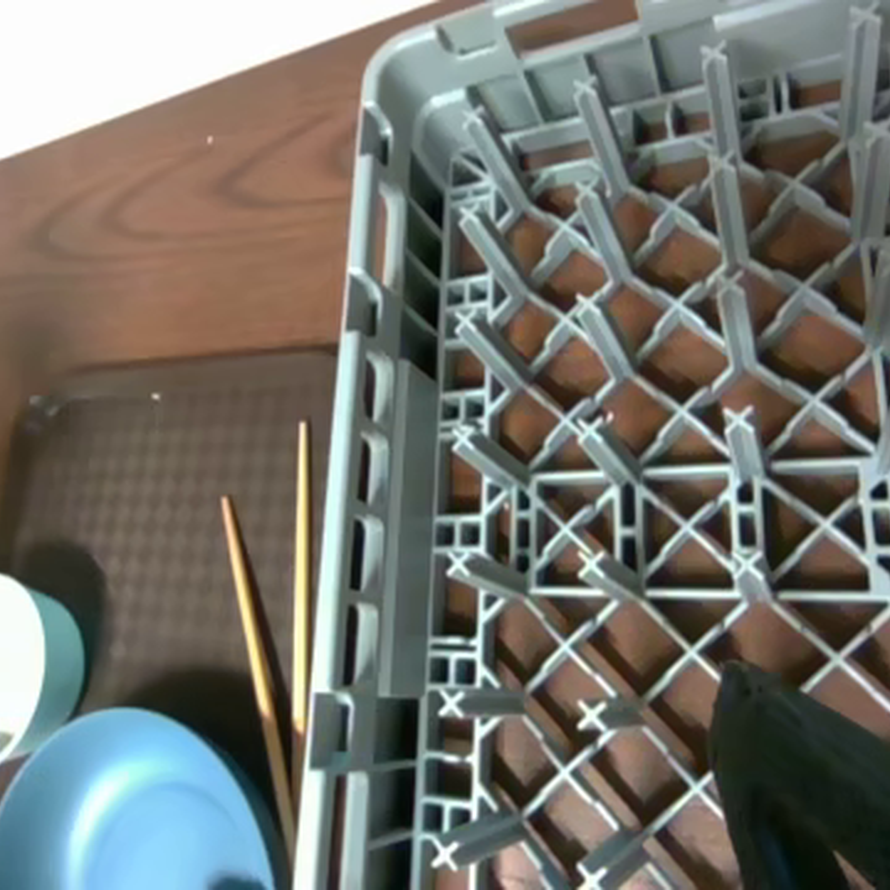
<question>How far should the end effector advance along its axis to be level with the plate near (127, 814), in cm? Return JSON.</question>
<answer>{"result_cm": 25.4}</answer>
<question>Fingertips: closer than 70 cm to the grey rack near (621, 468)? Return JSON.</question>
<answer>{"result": true}</answer>
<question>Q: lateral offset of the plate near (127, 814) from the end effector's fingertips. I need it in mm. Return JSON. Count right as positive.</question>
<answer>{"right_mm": -134}</answer>
